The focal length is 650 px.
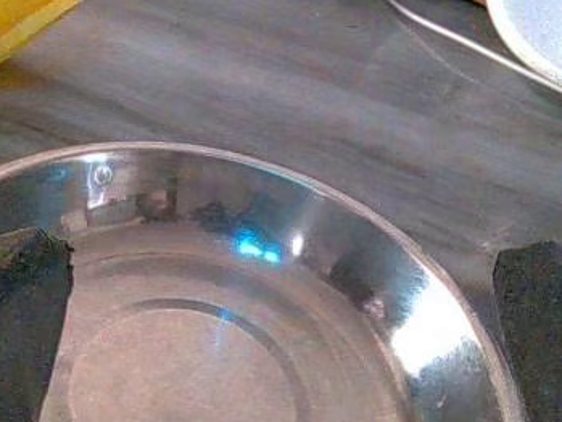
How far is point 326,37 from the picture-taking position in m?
0.42

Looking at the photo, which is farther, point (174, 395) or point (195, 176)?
point (195, 176)

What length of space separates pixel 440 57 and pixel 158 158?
0.28m

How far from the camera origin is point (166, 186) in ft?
0.69

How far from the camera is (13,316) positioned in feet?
0.24

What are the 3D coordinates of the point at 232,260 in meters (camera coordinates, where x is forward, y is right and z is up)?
(0.213, -0.016, -0.016)

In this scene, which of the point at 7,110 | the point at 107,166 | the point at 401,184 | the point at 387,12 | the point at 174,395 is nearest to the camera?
the point at 174,395

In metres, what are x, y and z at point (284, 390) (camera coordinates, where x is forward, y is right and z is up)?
(0.185, 0.001, -0.051)

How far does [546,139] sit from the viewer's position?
379 millimetres

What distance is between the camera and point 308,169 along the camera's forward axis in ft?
0.95

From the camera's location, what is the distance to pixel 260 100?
330 millimetres

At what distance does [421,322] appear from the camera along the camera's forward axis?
194 millimetres

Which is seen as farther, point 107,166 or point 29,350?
point 107,166

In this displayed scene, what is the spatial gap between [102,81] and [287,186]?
13.6cm

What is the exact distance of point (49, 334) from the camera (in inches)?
3.42

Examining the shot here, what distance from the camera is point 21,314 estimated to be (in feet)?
0.24

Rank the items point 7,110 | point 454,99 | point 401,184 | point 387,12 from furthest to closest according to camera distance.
point 387,12 > point 454,99 > point 401,184 > point 7,110

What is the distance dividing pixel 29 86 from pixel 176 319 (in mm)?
153

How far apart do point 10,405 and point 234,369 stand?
0.12 m

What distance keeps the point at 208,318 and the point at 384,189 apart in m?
0.12

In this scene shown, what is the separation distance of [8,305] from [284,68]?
12.31 inches

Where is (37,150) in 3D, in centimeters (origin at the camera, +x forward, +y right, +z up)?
(25.0, -9.6, 2.4)

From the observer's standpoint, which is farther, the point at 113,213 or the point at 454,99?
the point at 454,99
